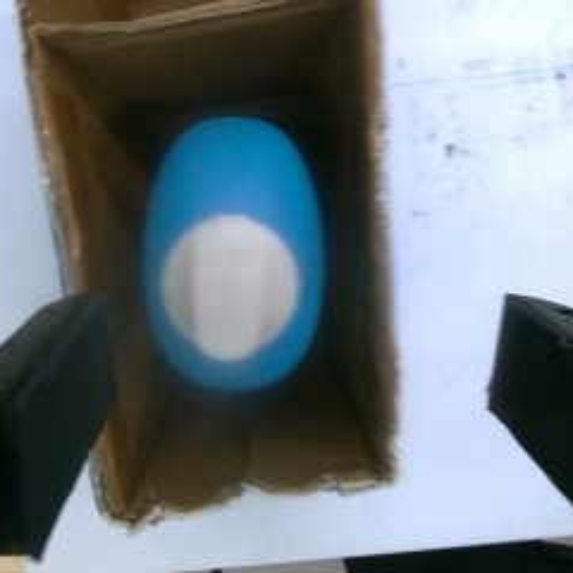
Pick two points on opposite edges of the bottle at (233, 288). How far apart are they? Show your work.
Actual size ≈ 8.5 cm
Endpoints: (233, 118), (233, 387)
Size in pixels = 387 − 118 = 269 px
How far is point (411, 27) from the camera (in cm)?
29.9
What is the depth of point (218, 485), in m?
0.17
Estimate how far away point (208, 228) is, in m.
0.14
